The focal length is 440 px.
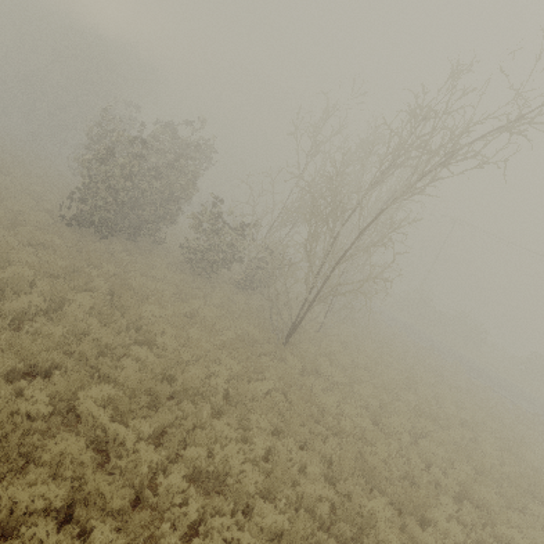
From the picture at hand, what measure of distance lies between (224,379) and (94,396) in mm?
3651

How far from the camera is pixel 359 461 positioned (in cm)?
976

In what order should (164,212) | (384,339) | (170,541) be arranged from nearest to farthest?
(170,541)
(164,212)
(384,339)

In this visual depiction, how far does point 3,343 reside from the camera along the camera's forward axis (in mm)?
8240

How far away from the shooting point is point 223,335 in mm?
14785

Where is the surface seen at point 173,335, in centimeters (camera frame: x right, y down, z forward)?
(-254, 167, 1177)

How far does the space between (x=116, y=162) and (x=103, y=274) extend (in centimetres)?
660

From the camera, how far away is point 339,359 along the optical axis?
1755cm

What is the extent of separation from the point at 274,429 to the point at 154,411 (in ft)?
10.7

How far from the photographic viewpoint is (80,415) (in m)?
7.26

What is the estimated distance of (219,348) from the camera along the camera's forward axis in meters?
13.5

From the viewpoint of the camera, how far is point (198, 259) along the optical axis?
20177mm

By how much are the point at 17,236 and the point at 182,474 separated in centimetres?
1200

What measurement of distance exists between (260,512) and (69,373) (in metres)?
4.50

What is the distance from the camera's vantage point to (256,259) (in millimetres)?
22559

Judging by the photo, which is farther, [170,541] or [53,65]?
[53,65]

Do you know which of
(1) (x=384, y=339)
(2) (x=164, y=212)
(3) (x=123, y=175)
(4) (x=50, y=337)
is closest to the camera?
(4) (x=50, y=337)

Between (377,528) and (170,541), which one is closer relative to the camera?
(170,541)

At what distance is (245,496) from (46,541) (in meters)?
2.95

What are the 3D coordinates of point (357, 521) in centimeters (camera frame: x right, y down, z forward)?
(150, 431, 758)

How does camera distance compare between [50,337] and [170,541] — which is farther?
[50,337]
